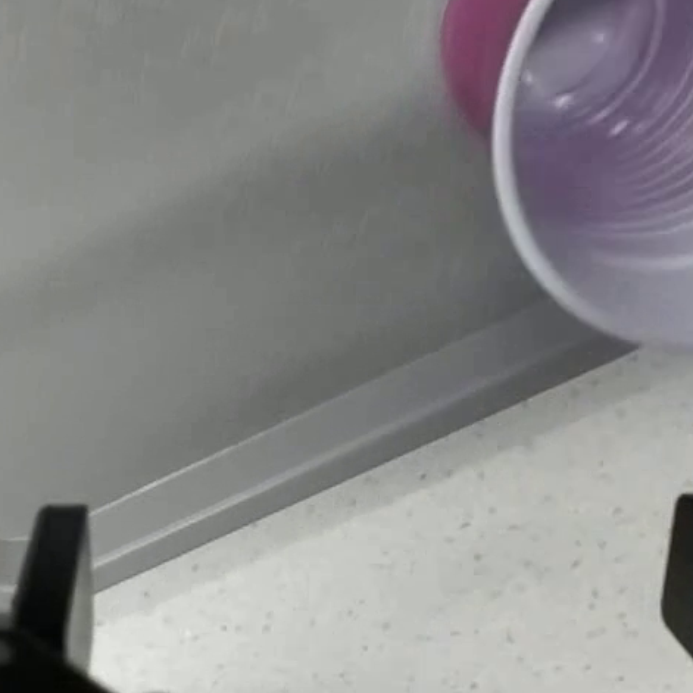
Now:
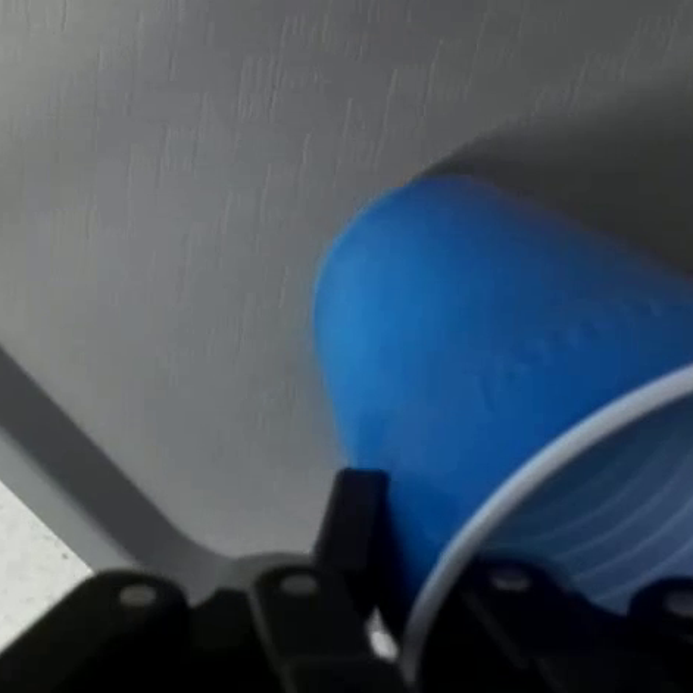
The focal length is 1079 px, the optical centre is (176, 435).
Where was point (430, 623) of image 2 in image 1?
on the gripper
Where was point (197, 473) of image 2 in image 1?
out of view
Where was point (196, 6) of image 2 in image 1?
out of view
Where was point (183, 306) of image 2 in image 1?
out of view
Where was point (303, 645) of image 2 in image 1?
on the gripper
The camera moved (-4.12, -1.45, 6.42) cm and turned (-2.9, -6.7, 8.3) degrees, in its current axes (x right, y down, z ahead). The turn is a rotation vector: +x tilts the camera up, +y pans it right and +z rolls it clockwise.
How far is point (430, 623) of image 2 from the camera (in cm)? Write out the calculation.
In image 1: it moves with the camera, so can't triangulate
Depth by eye ~ 13.5 cm
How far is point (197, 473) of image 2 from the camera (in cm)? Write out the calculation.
In image 1: out of view, so can't triangulate
Depth by eye ~ 29.2 cm
